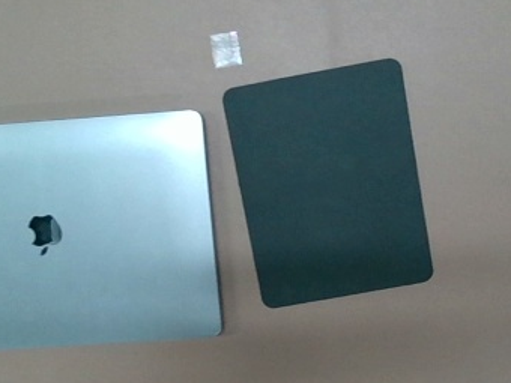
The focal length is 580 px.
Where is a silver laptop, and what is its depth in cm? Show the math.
Pixel: (41, 232)
Edge pixels: (38, 121), (55, 345)
Span in pixels = sqrt((55 - 38)**2 + (345 - 121)**2) = 225 px
Physical span ~ 20.9 cm
Depth = focal length * physical span / span in pixels = 580 * 20.9 / 225 = 53.9 cm
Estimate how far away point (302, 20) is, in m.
0.515
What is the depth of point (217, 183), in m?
0.537
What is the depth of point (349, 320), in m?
0.553
